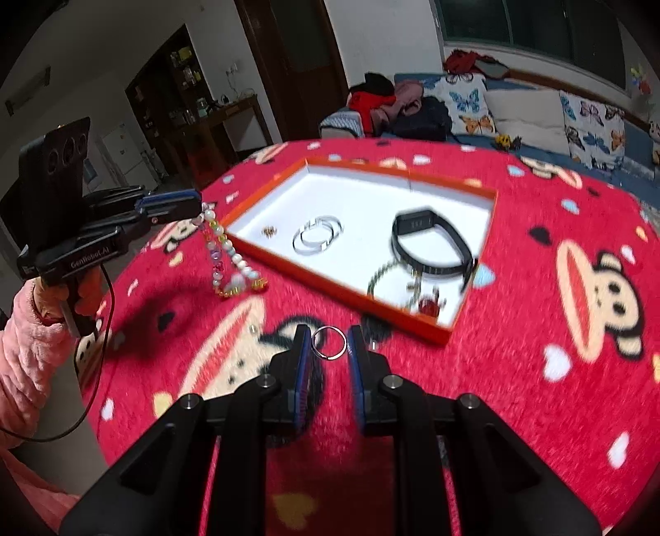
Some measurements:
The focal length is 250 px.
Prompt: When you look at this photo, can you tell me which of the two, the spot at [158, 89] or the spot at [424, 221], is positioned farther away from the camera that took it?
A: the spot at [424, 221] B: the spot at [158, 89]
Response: B: the spot at [158, 89]

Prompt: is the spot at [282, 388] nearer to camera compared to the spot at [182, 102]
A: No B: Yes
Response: B: Yes

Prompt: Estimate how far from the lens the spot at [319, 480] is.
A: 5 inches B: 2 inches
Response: A: 5 inches

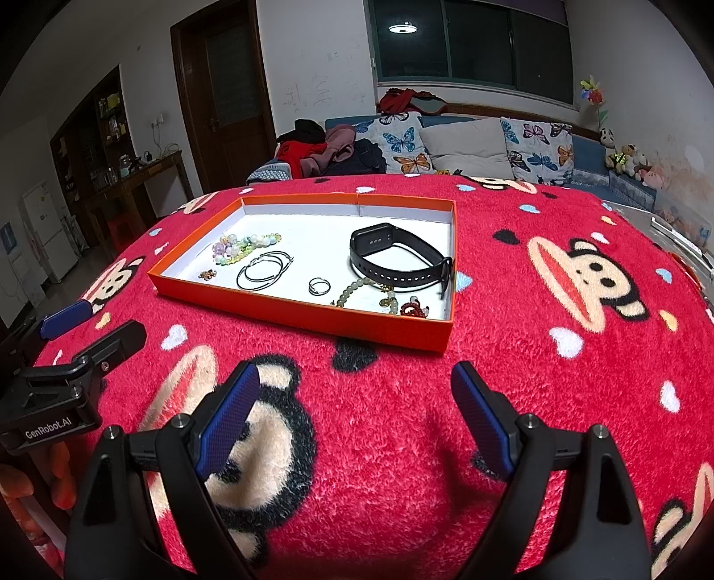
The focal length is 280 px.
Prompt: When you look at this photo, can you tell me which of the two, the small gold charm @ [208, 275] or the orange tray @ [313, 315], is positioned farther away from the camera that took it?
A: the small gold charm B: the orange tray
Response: A: the small gold charm

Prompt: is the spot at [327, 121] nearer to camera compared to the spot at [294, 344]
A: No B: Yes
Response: A: No

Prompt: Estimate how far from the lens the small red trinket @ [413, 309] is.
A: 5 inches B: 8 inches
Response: B: 8 inches

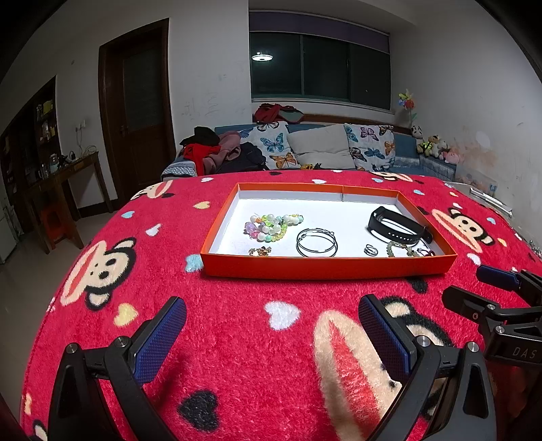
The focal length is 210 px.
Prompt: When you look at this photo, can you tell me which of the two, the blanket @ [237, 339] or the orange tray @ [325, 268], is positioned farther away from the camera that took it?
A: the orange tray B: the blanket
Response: A: the orange tray

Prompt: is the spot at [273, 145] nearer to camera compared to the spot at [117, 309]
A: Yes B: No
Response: B: No

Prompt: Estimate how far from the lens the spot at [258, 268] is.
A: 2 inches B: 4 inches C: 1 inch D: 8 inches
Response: D: 8 inches

